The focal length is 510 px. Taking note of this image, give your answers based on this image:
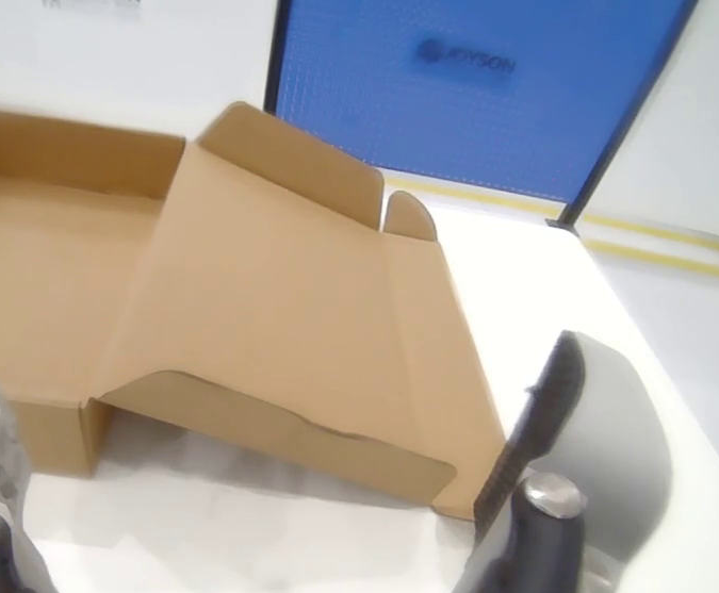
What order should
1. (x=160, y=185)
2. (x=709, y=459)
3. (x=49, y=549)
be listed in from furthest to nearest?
1. (x=160, y=185)
2. (x=709, y=459)
3. (x=49, y=549)

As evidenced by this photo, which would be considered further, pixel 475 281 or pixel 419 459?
pixel 475 281

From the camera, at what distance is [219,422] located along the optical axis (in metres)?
0.239

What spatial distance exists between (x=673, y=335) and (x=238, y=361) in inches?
95.51

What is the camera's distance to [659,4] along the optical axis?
220.9 cm

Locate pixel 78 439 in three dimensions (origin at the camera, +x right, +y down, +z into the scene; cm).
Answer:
(-14.4, 7.3, 23.8)

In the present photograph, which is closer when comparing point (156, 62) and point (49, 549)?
point (49, 549)

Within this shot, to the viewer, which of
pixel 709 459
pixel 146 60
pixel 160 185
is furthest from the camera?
pixel 146 60

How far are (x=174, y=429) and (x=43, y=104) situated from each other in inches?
96.90

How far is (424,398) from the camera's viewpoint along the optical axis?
36.9cm

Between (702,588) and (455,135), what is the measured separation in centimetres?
232.0

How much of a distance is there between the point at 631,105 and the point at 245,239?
2531 mm

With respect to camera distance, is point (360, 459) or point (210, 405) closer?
point (210, 405)

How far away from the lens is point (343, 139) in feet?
7.871

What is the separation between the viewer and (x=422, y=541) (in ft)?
0.958

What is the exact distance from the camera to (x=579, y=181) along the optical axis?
2669 mm

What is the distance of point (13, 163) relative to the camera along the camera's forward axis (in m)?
0.456

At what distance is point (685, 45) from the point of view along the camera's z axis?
2.328 meters

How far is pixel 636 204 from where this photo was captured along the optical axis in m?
2.788

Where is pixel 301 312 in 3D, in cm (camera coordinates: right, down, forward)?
(-4.2, 1.2, 36.1)

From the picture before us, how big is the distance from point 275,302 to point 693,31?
8.580ft

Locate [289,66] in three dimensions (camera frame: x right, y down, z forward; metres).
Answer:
(-0.298, -0.946, 2.186)

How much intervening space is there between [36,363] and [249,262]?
6.42 inches
